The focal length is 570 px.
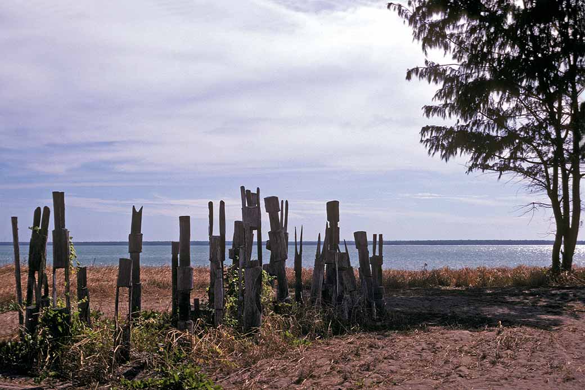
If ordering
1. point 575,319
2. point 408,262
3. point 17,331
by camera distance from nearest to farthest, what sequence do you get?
point 17,331 < point 575,319 < point 408,262

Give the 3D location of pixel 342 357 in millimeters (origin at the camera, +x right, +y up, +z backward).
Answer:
(606, -1958, -6840)

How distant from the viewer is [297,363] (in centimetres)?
660

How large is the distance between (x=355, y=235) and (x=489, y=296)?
16.8 ft

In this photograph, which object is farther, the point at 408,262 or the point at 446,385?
the point at 408,262

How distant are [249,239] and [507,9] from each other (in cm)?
1120

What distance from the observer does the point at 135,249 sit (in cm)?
707

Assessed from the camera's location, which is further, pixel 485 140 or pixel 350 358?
pixel 485 140

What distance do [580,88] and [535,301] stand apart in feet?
21.1

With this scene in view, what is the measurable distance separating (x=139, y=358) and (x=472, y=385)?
3.77 metres

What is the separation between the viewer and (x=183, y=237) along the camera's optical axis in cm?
743

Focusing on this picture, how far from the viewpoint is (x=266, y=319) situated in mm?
7938

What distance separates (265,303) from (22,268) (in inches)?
449

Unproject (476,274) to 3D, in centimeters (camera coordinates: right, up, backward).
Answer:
(513, -222, -1588)

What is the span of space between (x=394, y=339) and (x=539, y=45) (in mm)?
10756

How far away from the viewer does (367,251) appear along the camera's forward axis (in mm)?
9305

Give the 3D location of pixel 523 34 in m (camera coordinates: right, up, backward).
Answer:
(6.14, 4.28, -15.10)

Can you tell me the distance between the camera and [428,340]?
778 centimetres

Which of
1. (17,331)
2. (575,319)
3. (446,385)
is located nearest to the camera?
(446,385)

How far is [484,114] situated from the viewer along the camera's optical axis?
1546 centimetres

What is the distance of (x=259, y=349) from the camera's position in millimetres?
7062

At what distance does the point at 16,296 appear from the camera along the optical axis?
11320 millimetres
